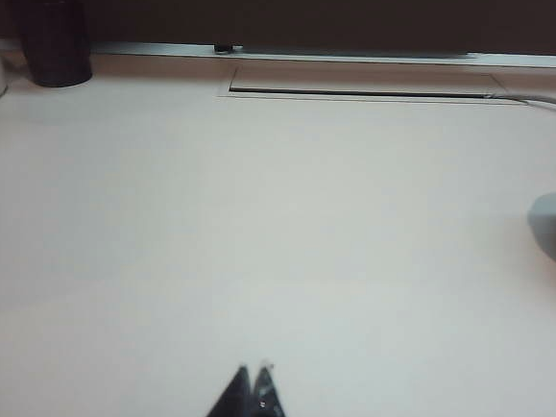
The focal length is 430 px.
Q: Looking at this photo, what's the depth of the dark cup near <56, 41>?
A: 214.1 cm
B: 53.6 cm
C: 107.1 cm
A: B
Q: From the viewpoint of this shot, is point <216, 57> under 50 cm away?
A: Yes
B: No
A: B
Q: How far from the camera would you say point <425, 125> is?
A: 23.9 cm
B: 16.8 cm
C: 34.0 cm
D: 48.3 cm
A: D
